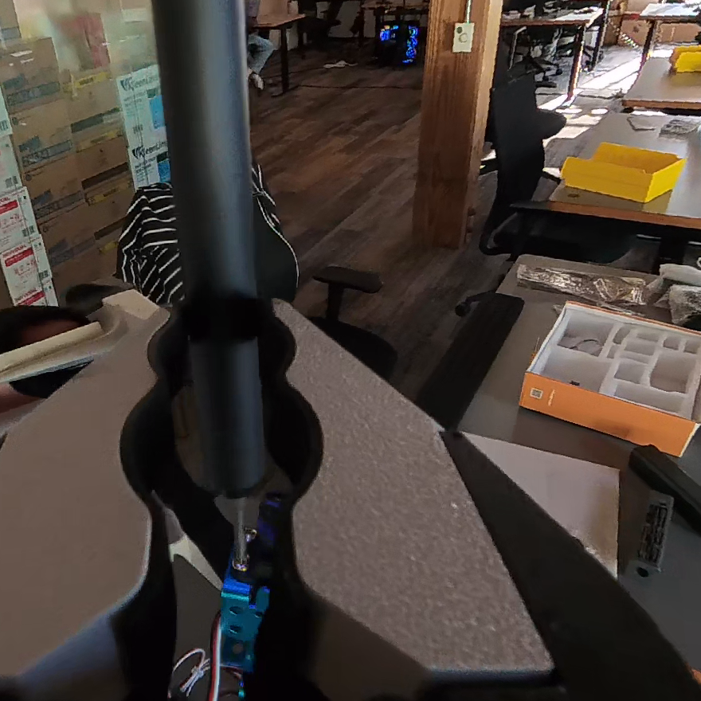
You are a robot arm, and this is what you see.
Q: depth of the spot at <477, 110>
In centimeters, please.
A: 340.1 cm
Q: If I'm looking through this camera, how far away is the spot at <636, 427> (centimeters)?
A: 130.3 cm
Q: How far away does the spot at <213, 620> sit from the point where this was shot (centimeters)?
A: 53.4 cm
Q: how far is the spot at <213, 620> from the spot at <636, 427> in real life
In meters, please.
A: 0.993 m
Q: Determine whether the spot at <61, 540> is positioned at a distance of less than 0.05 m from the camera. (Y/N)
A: N
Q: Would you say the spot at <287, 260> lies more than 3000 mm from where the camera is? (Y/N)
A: N
